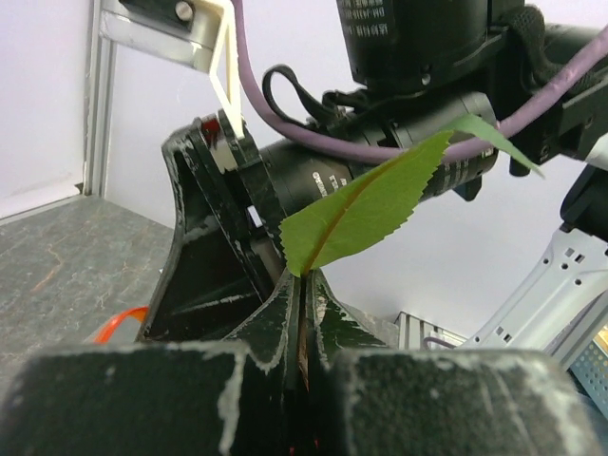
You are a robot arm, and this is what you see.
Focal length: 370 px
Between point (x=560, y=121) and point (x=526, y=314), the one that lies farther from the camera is point (x=526, y=314).
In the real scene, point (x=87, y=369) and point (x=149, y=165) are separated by 83.4 centimetres, point to point.
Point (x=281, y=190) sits 15.1 centimetres from the camera.
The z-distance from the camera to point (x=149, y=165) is 78.8 centimetres.
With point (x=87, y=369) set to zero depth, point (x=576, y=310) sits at 32.6 centimetres.
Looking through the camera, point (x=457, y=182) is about 17.8 centimetres away.
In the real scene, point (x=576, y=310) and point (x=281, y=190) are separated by 35.5 centimetres, point to point.
